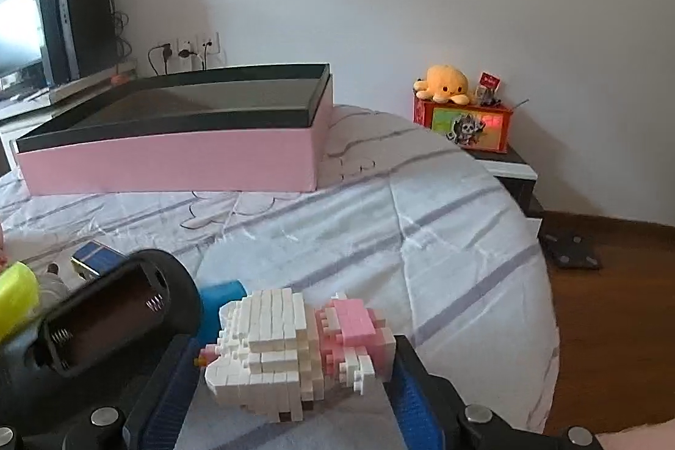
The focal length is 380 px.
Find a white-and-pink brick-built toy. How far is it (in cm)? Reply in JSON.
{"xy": [276, 354], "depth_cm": 9.2}
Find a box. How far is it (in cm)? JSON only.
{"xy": [466, 126], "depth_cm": 106.0}
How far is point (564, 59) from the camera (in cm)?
99.8
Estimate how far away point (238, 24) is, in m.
1.155
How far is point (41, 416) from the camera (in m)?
0.099
